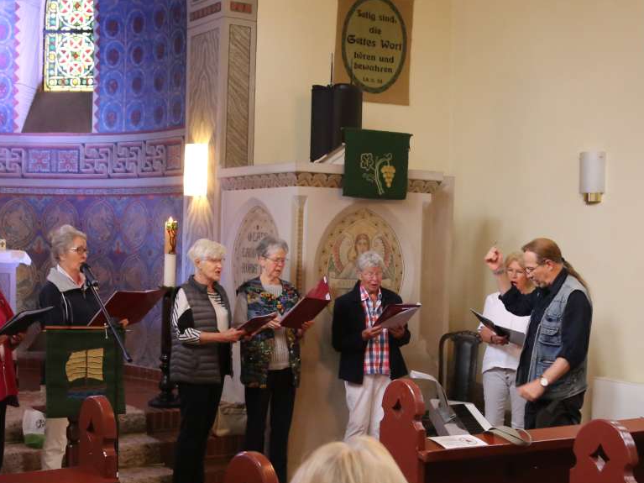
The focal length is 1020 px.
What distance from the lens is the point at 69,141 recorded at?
8.71 m

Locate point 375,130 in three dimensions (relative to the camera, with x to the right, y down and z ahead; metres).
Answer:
(0.36, -0.75, 6.96)

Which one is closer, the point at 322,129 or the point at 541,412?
the point at 541,412

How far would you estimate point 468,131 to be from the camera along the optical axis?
26.6ft

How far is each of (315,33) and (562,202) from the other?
2176mm

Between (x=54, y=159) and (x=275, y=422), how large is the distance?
393 cm

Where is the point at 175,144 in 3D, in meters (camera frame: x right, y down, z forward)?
(-1.18, -0.78, 8.17)

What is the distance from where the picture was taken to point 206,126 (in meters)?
7.30

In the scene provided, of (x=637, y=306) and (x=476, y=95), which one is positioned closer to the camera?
(x=637, y=306)

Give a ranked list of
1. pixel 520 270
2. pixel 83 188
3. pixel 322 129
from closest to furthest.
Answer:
pixel 520 270
pixel 322 129
pixel 83 188

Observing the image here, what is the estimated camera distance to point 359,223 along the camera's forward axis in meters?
6.66

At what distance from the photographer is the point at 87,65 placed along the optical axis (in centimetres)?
896

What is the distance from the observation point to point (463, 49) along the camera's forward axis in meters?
8.19

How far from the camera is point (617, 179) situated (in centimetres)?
686

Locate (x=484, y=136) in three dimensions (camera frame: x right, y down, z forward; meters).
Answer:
(1.25, -0.81, 7.94)

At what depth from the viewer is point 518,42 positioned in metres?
7.67

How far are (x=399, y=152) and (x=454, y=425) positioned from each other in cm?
303

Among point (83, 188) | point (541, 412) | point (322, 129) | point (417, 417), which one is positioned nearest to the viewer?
point (417, 417)

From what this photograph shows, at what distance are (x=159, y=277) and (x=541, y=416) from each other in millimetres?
4127

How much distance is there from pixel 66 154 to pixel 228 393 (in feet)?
10.0

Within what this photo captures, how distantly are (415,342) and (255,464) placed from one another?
4735 mm

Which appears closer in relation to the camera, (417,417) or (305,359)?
(417,417)

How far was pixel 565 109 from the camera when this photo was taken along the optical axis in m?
7.28
